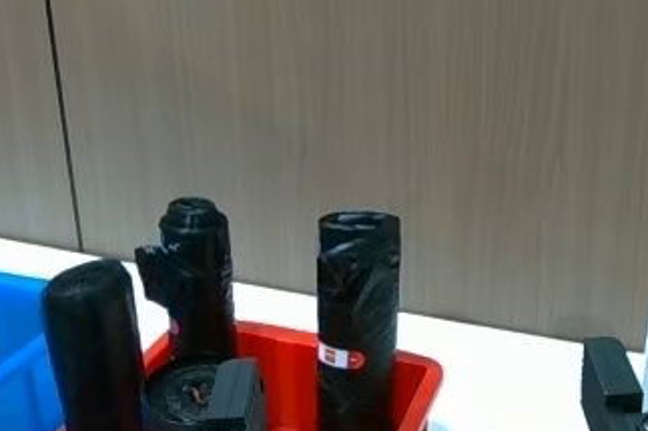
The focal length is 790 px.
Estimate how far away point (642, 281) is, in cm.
59.0
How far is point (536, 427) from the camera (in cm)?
52.3
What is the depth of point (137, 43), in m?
0.66
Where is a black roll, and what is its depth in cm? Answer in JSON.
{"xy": [356, 239], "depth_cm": 42.1}
